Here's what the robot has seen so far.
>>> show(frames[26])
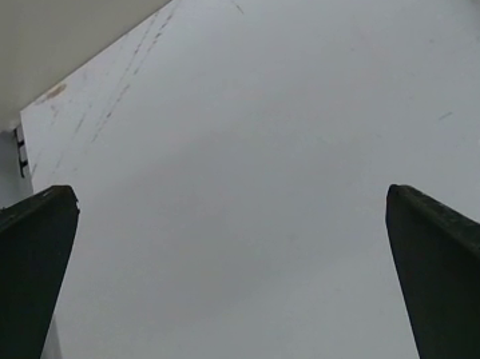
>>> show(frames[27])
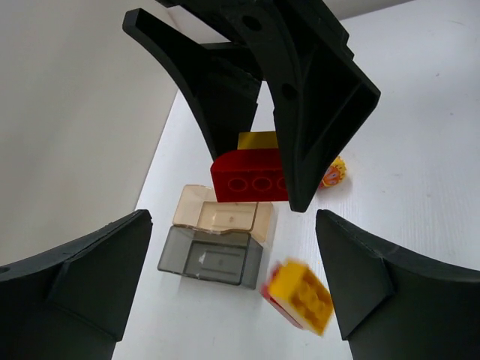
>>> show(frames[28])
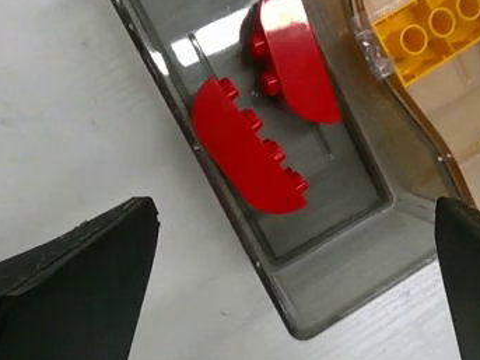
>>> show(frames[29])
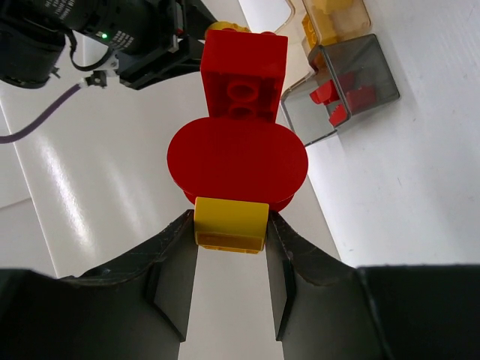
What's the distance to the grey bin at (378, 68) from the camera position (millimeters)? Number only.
295
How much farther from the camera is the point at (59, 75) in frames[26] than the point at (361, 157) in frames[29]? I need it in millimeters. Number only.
199
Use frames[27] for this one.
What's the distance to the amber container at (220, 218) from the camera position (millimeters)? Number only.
562
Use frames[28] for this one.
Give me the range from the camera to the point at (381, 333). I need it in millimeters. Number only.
270
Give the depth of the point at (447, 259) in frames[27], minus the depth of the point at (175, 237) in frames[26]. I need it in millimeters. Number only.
-93
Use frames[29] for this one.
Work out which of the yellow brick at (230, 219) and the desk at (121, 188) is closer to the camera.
yellow brick
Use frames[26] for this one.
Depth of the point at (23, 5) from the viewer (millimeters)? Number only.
504
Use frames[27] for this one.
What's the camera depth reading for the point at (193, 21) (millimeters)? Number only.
815
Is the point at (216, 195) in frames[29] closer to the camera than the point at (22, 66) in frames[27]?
Yes
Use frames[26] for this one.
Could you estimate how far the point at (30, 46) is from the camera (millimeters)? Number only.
549
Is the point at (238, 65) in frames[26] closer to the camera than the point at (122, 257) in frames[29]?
No
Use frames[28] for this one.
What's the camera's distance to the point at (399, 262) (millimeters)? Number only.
204
